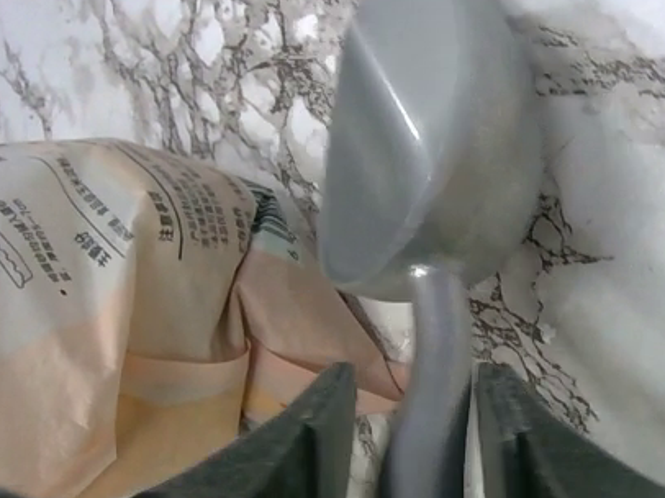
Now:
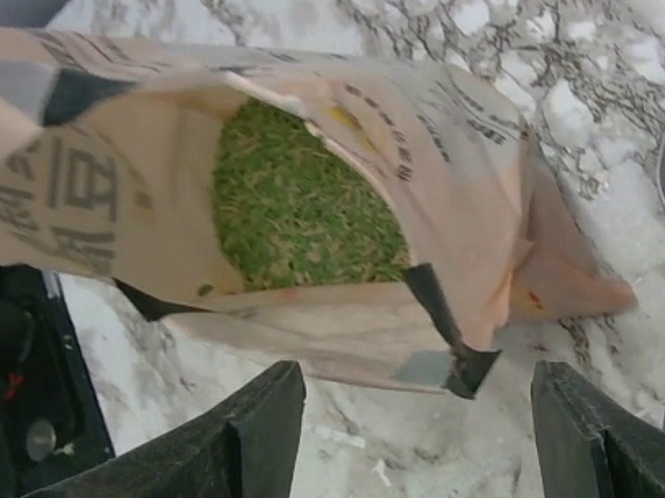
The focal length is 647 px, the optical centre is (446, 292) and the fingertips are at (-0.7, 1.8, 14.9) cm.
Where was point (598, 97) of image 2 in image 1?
[332, 109]
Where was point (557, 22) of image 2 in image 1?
[282, 24]
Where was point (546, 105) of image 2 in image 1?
[288, 134]
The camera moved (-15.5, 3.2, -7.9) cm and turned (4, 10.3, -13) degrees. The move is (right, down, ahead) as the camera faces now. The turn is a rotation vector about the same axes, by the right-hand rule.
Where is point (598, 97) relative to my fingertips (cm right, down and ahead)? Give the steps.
In image 1: (332, 109)
Lens distortion: small
With the camera's turn undone = (332, 109) rotated by (-4, -10.3, 13) degrees = (252, 115)
Shift in x = 252 - 598 = -346 px
Pixels from centre = 252 - 446 = -194 px
Depth = (focal length * move right - pixels from centre * move ahead) / shift = (647 * (-15.5) - (-194) * (-7.9)) / (-346) = (-10028.5 - 1532.6) / (-346) = -11561.1 / (-346) = 33.4 cm
Right of the camera = (x - centre x) * depth / focal length = (598 - 446) * 33.4 / 647 = 7.8 cm
Down from the camera = (y - centre y) * depth / focal length = (97 - 292) * 33.4 / 647 = -10.1 cm
From the fingertips = (right, down, depth) - fingertips = (7.8, -10.1, 33.4) - (-0.7, 1.8, 14.9) = (8.5, -11.9, 18.5) cm
Is that point where the fingertips would close? no
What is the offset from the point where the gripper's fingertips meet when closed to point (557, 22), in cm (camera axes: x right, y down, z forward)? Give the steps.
In image 1: (282, 24)
Lens distortion: small
With the camera's turn undone = (282, 24) rotated by (-4, -10.3, 13) degrees = (222, 19)
Shift in x = 222 - 557 = -335 px
Pixels from centre = 222 - 446 = -224 px
Depth = (focal length * move right - pixels from centre * move ahead) / shift = (647 * (-15.5) - (-224) * (-7.9)) / (-335) = (-10028.5 - 1769.6) / (-335) = -11798.1 / (-335) = 35.2 cm
Right of the camera = (x - centre x) * depth / focal length = (557 - 446) * 35.2 / 647 = 6.0 cm
Down from the camera = (y - centre y) * depth / focal length = (22 - 292) * 35.2 / 647 = -14.7 cm
From the fingertips = (right, down, depth) - fingertips = (6.0, -14.7, 35.2) - (-0.7, 1.8, 14.9) = (6.7, -16.5, 20.3) cm
Is that point where the fingertips would close? no
